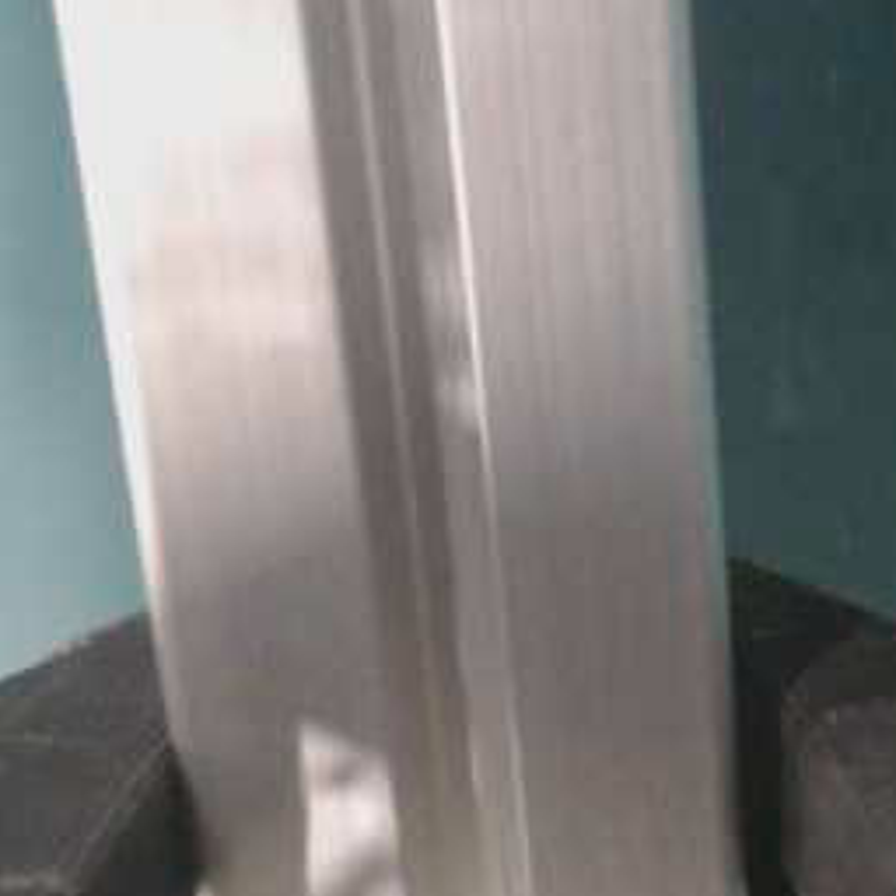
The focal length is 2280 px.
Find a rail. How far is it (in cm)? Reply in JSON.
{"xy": [397, 260], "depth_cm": 11.5}
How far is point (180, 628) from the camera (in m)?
0.12
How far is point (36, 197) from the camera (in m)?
0.18
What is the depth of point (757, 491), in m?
0.18
